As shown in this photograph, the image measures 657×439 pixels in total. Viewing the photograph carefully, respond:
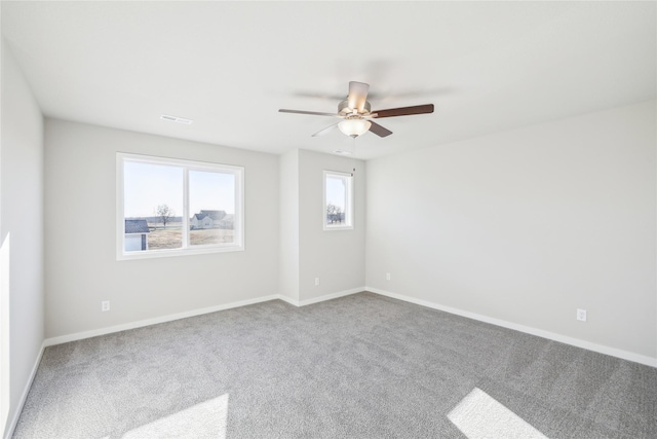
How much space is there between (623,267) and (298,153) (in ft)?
13.4

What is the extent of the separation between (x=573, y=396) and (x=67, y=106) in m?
5.10

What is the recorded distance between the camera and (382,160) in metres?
5.41

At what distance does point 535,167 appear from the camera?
141 inches

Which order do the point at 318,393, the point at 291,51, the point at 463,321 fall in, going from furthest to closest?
the point at 463,321
the point at 318,393
the point at 291,51

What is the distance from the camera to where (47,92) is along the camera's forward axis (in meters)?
2.64

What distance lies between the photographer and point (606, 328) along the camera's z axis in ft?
10.2

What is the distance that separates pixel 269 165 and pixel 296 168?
1.83 ft

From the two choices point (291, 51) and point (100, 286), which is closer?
point (291, 51)

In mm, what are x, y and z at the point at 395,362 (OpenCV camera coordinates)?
(641, 1360, 2902)

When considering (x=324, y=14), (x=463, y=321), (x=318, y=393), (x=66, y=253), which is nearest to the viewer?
(x=324, y=14)

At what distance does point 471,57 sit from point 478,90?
2.03 ft

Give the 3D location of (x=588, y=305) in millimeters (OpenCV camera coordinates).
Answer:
(2745, 910, 3211)

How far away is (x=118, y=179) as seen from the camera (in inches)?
145

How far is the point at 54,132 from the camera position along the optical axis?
10.9 feet

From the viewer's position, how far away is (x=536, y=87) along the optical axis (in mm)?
2564

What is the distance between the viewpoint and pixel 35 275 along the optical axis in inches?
110

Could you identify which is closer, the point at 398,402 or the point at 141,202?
the point at 398,402

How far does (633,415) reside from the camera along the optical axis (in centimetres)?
212

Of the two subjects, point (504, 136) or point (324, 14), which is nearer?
point (324, 14)

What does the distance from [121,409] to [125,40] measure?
2.51 metres

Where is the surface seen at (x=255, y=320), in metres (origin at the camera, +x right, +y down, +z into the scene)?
(-0.99, 1.35, 4.09)

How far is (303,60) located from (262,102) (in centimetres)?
88
